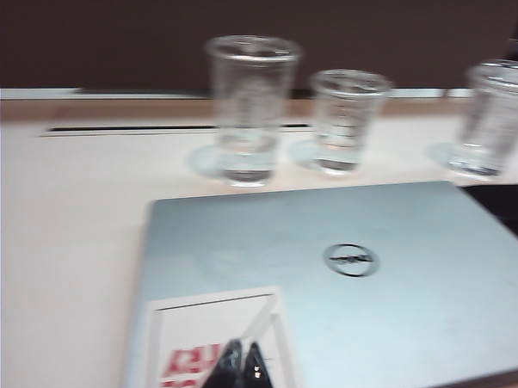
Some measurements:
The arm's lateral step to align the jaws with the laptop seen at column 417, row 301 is 10.5 cm to the right.
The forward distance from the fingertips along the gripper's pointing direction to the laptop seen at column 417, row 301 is 14.7 cm.
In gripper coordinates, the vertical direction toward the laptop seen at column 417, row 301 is down.
